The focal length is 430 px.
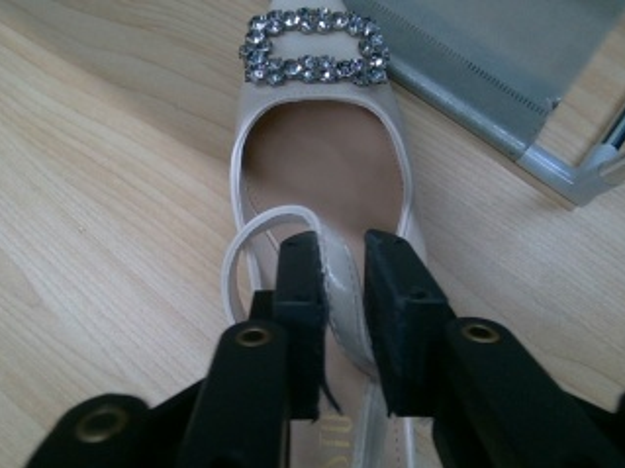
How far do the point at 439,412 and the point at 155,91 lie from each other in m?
0.196

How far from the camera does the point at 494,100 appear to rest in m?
0.201

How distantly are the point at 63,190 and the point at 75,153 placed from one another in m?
0.019

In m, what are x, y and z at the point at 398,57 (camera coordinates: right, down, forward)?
(0.042, -0.085, 0.207)

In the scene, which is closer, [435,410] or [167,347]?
[435,410]

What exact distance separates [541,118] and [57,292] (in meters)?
0.239

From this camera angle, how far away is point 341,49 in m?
0.157

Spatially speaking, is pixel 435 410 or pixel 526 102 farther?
pixel 526 102

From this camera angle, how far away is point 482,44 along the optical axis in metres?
0.208

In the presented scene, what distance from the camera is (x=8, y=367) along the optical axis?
0.188 metres

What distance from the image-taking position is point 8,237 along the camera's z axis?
198 millimetres

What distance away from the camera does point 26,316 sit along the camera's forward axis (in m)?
0.192

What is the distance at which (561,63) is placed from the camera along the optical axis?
205 mm

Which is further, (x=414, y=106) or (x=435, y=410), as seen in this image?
(x=414, y=106)

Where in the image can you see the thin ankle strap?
(341,292)

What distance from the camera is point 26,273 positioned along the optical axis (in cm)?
19.5

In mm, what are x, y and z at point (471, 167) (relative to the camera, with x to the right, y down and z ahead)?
(74, -31, 199)

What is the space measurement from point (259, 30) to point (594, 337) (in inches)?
7.46

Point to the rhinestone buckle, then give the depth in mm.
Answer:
(316, 44), 159 mm
